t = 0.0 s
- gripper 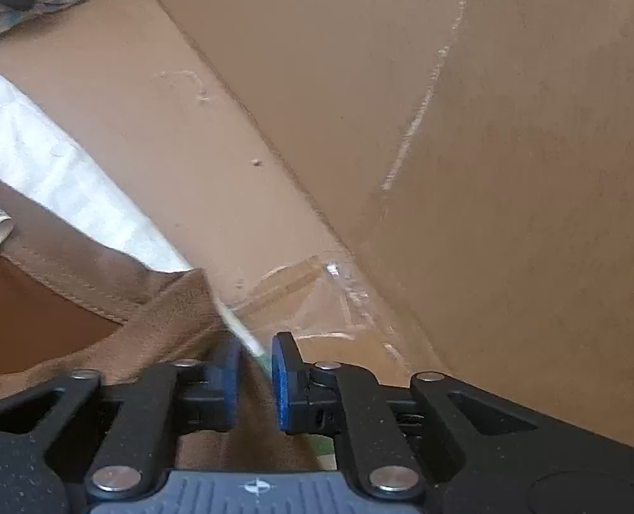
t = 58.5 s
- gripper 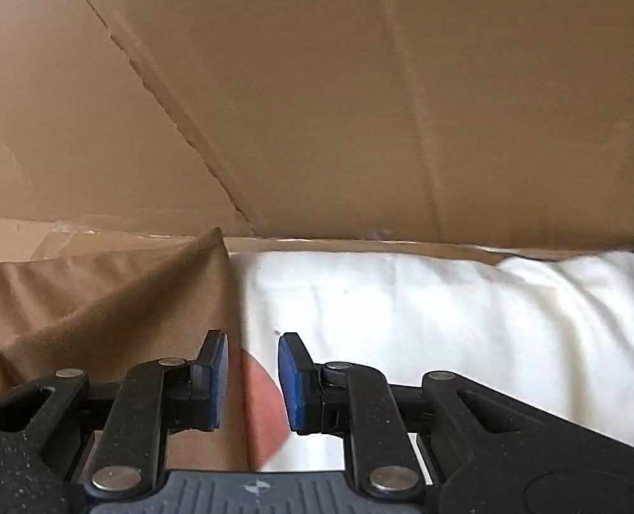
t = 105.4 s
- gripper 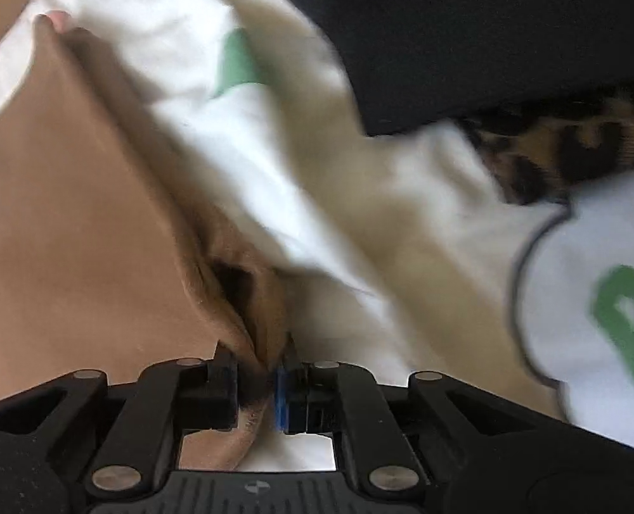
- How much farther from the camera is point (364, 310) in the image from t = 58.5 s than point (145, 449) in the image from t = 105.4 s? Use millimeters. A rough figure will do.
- 155 mm
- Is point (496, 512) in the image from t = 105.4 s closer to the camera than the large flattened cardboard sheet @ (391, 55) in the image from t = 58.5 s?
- yes
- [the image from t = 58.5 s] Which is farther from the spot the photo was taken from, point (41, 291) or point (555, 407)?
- point (41, 291)
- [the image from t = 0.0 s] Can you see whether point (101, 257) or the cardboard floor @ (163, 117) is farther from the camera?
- the cardboard floor @ (163, 117)
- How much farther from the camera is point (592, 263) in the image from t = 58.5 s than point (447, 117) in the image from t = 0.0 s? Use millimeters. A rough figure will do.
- 61 mm
